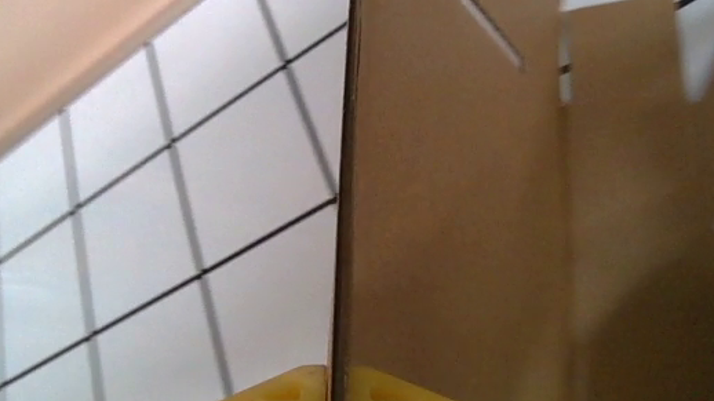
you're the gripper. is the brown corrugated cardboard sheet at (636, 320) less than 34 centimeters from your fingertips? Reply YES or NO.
YES
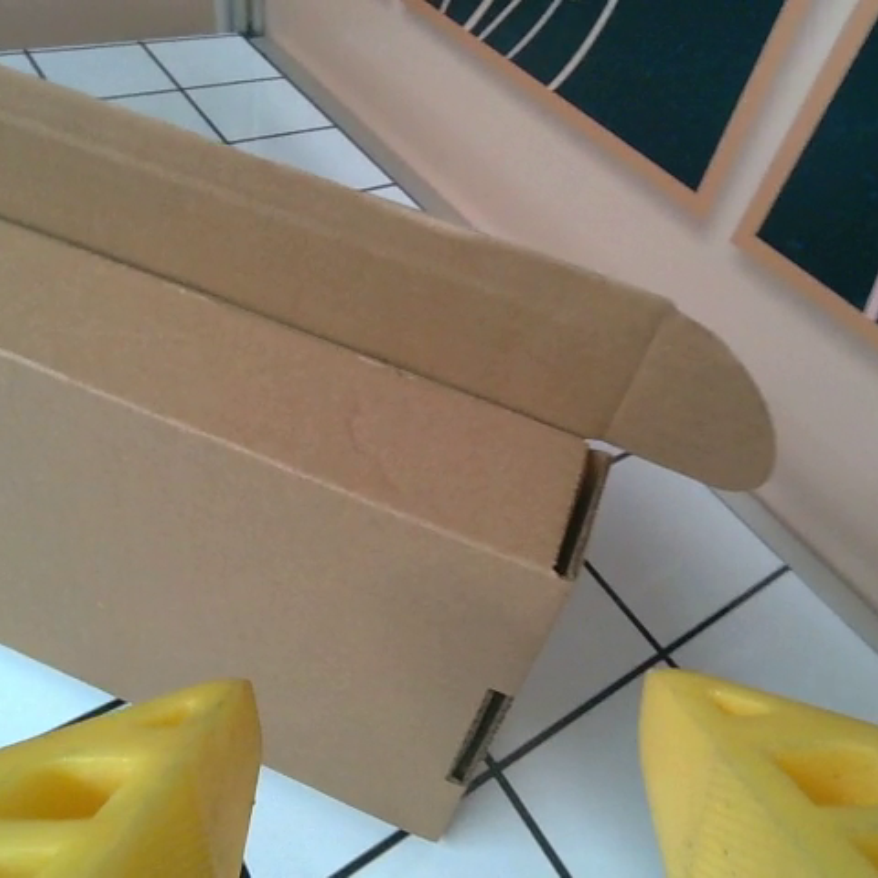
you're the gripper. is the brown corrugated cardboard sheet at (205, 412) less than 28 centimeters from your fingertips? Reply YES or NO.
YES
